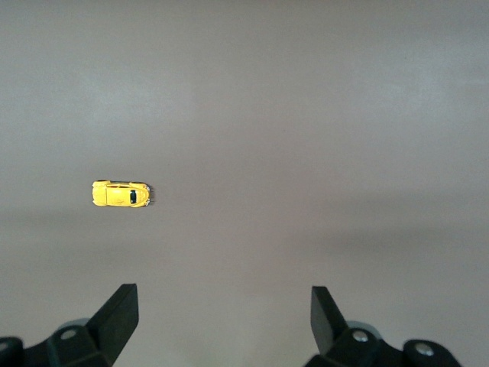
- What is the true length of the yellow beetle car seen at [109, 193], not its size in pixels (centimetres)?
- 10.5 cm
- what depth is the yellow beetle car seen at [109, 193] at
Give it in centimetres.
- 53.6 cm
